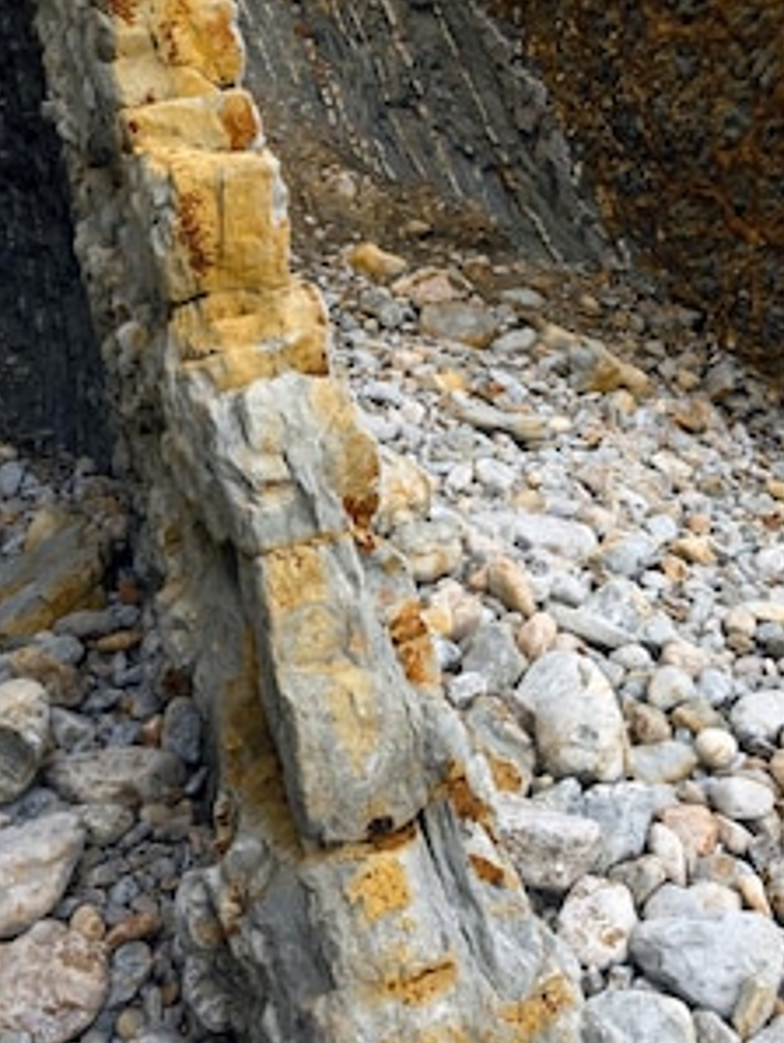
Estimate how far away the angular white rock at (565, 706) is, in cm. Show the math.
Edges: (551, 649), (602, 783)
Actual span ≈ 29.7 cm
Apparent span = √((602 - 551)² + (783 - 649)²) = 143 px
Focal length ≈ 1260 px
Depth = focal length × actual span / apparent span = 1260 × 29.7 / 143 = 261.7 cm
